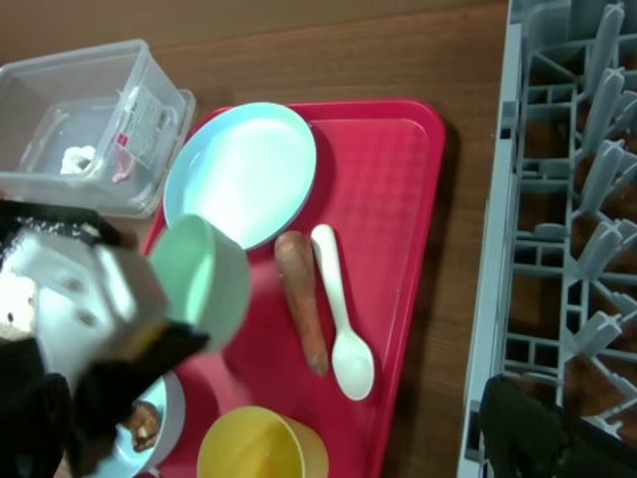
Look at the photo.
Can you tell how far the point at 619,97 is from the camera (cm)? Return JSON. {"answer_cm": 31.7}
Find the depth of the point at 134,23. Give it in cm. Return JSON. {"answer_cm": 60.1}
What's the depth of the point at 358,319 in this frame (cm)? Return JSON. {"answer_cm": 37.0}
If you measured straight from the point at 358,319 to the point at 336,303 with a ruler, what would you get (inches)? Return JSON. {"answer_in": 0.9}
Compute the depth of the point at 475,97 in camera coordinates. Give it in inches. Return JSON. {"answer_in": 16.5}
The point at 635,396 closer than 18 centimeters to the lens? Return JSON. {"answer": false}
